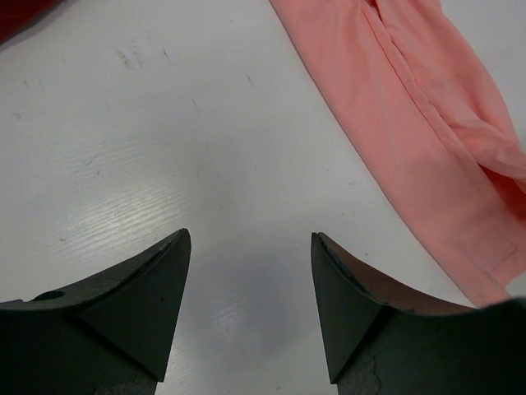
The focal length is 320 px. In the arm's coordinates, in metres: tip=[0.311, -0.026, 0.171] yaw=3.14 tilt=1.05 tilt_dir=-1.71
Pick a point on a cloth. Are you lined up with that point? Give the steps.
Cloth: pixel (408, 90)
Where the gripper would land if it went straight down: (216, 243)
Offset right in the image ≈ 0.209 m
Offset up in the image ≈ 0.174 m
Image right, in the arm's axes = (cos(yaw), sin(yaw)) = (cos(3.14), sin(3.14)) = (-1.000, 0.002)
Image up, in the arm's axes = (-sin(yaw), cos(yaw)) = (-0.002, -1.000)
Move = offset right × image right + offset up × image up = 0.209 × (-1.000, 0.002) + 0.174 × (-0.002, -1.000) = (-0.209, -0.174) m
Target = tip + move = (0.311, -0.026) + (-0.209, -0.174) = (0.102, -0.200) m
Length of the move = √((-0.209)² + (-0.174)²) = 0.272 m
Lined up (within 0.02 m)? 0.272 ≥ 0.02, so no
